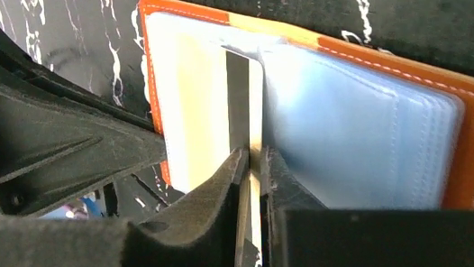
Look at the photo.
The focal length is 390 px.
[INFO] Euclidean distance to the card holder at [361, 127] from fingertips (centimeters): 5
